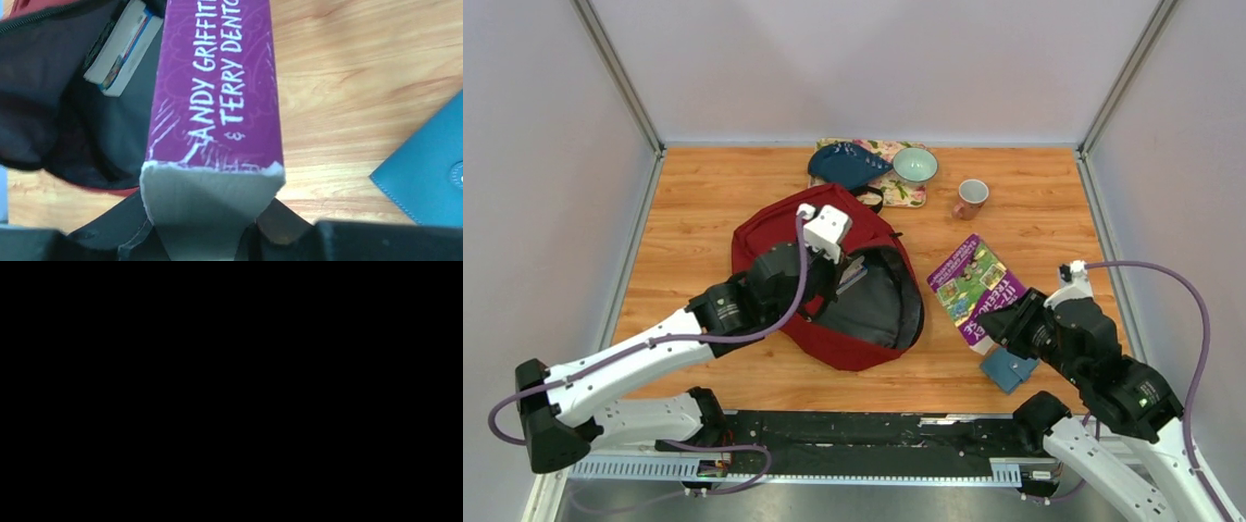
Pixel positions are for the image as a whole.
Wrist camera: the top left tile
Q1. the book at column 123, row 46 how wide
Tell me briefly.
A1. I'd say 4.9 cm.

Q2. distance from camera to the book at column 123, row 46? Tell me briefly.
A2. It's about 41.1 cm away.

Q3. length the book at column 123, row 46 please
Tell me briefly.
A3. 11.9 cm or so.

